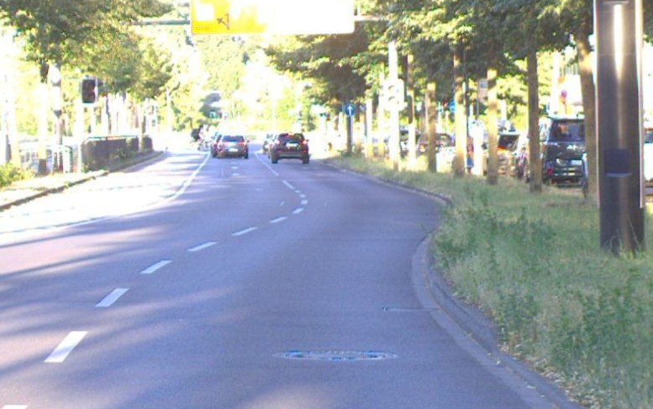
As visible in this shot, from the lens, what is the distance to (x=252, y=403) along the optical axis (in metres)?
17.0

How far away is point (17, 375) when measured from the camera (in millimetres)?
18952

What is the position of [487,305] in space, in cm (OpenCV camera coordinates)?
(137, 84, 2446)

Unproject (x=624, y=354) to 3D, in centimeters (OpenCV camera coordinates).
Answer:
(175, 87, 1695)

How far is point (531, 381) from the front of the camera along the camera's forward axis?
61.1ft

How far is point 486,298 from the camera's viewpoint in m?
25.1

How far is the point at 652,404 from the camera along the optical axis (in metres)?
14.9

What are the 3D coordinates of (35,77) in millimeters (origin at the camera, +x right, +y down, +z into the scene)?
(-7950, -3443, 78583)

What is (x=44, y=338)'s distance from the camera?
22.4 metres

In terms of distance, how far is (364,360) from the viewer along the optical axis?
67.2 ft

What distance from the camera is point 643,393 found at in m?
16.3

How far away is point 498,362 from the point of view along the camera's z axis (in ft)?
66.5

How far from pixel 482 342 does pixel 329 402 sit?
17.7 feet
